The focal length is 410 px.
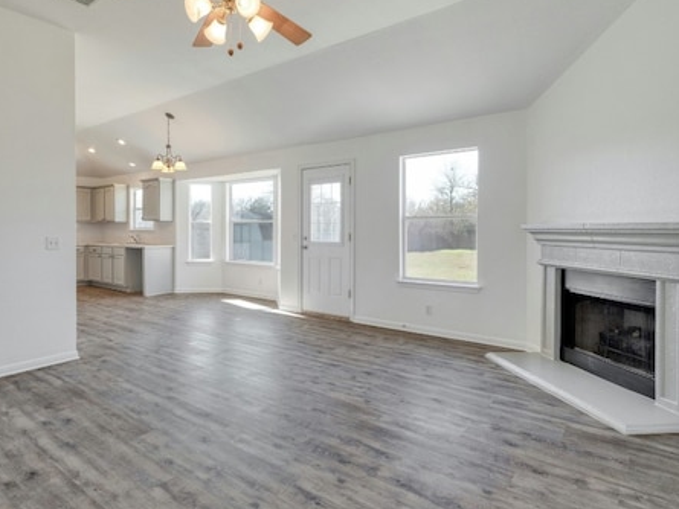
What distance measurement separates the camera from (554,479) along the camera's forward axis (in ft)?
7.53

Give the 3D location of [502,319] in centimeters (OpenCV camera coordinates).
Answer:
(171, 68, 477)

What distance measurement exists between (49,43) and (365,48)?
9.49 ft

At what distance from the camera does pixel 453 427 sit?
2.79 meters

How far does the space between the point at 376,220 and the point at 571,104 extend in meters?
2.41

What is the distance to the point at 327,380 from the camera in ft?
11.5

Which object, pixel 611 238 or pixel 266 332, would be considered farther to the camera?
pixel 266 332

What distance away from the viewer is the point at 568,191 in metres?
3.95

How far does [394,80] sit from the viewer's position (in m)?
4.25

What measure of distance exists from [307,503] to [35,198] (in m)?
3.28

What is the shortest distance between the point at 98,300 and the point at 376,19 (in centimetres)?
627

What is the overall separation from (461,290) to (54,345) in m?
4.26

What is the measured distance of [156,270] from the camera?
745 centimetres

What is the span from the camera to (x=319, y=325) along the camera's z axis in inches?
216

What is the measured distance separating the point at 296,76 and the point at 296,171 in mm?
1851

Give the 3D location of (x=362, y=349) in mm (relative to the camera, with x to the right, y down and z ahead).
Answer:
(203, 983, 4427)

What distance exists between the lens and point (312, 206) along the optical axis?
6.11 metres

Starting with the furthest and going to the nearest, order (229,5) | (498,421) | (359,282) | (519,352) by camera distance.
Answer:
(359,282), (519,352), (498,421), (229,5)

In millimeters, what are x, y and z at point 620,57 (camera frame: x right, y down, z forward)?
(2048, -1480, 3298)

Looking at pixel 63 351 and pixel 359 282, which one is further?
pixel 359 282

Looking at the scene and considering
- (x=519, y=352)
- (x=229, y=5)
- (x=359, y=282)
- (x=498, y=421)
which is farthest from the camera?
(x=359, y=282)

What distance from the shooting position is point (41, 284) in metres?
3.36
